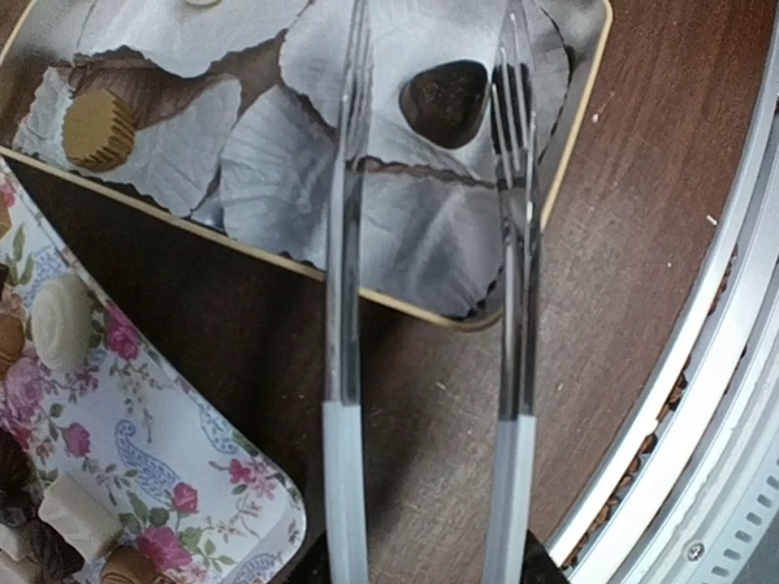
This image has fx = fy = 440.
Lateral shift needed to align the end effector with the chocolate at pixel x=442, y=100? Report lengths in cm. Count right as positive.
+0.5
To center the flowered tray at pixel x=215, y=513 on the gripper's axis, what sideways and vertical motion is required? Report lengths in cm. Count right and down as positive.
[-8.1, +4.0]
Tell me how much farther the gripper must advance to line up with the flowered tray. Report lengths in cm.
4.0
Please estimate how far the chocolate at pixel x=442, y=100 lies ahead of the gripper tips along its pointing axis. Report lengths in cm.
8.1
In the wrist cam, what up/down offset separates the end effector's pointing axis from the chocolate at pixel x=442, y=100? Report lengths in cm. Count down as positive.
-9.9
